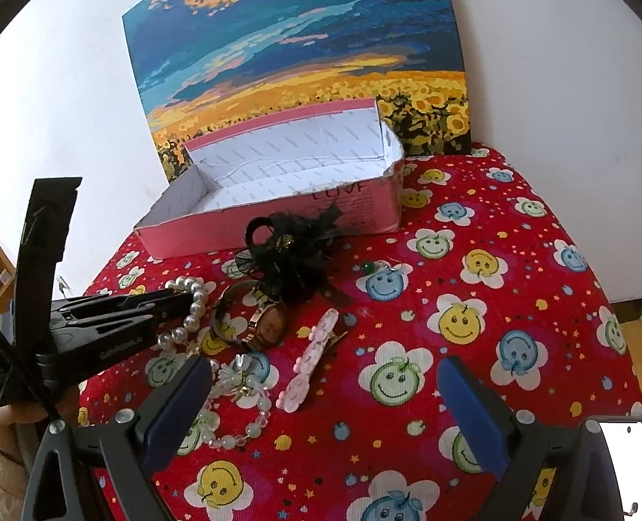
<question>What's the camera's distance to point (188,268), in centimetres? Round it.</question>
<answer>Close to 26 cm.</answer>
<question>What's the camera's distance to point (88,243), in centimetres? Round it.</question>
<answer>Close to 69 cm.</answer>
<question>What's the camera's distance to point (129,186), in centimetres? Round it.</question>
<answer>Close to 53 cm.</answer>
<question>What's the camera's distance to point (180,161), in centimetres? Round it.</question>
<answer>Close to 42 cm.</answer>
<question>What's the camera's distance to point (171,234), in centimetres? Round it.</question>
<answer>Close to 26 cm.</answer>
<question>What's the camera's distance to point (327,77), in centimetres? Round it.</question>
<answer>Close to 31 cm.</answer>
